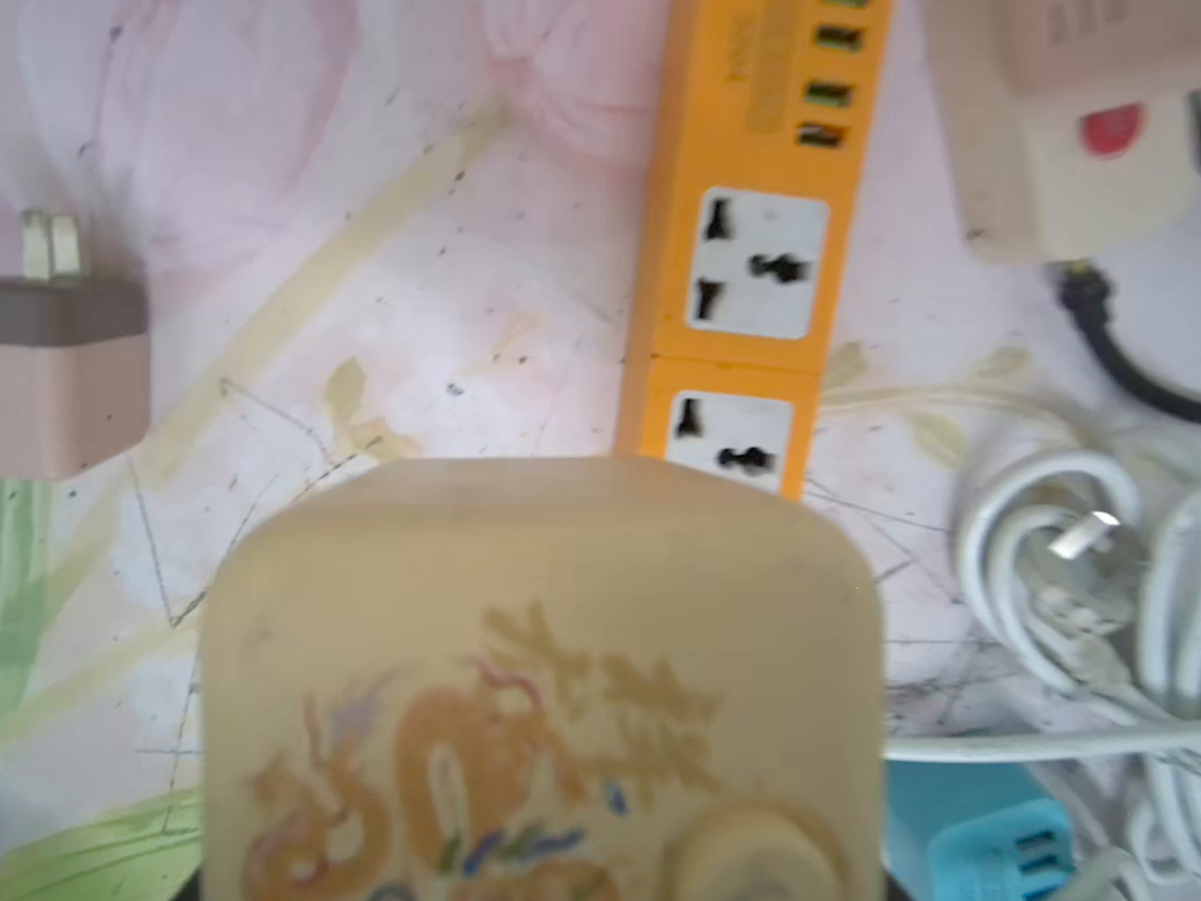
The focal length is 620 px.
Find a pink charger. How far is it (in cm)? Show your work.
Position in the image: (48, 374)
Endpoints: (41, 213), (59, 480)
Size in the image = √((59 - 41)² + (480 - 213)²) = 268 px
Actual size ≈ 6.5 cm
Depth = focal length × actual size / size in the image = 620 × 6.5 / 268 = 15.0 cm
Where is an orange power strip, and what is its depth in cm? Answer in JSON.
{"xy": [742, 199], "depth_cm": 15.4}
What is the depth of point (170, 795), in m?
0.208
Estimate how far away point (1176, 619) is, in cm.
20.2
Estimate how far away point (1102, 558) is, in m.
0.199
